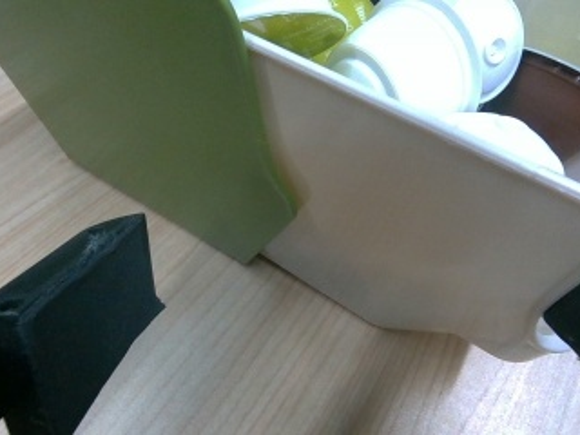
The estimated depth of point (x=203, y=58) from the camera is 9 centimetres.
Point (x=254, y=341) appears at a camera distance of 16 centimetres.
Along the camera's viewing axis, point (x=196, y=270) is 18 centimetres out.
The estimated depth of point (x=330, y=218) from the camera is 10 centimetres.
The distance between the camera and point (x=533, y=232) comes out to 7 centimetres.
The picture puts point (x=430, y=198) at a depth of 7 centimetres.
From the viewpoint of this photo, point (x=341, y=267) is 13 centimetres away.
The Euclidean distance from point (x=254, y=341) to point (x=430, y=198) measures 11 centimetres.
